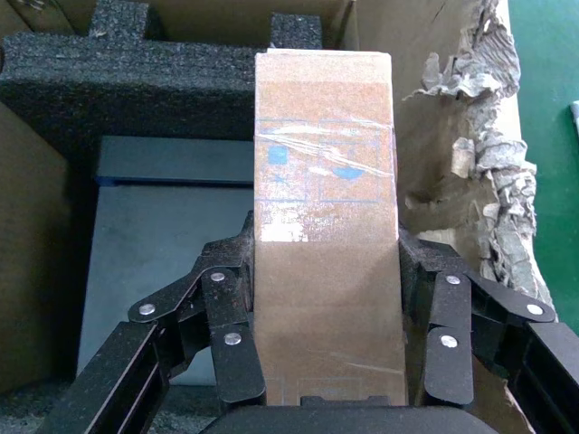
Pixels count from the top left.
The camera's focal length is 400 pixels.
From the camera's viewpoint, the closer of the dark flat panel at (157, 235) and the small box at (325, 163) is the small box.
From the camera's viewpoint, the closer of point (457, 398) and point (270, 174) is point (457, 398).
From the camera's viewpoint, the closer of point (525, 73) and point (329, 67) is point (329, 67).
From the camera's viewpoint, the closer of point (241, 183) and point (559, 84) is point (241, 183).
Measured from the camera, point (92, 399) is 7.9 cm away.
